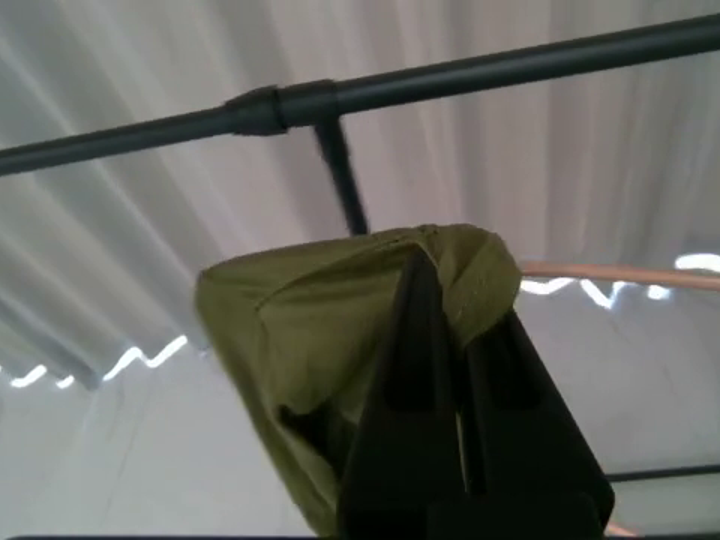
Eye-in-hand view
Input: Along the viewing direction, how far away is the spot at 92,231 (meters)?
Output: 1.291
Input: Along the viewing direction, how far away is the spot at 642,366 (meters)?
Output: 1.260
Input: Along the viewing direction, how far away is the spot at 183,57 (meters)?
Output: 0.986
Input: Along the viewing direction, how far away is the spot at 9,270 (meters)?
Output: 1.384
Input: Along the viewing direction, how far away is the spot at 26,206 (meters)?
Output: 1.242
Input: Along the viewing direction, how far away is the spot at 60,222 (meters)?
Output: 1.276
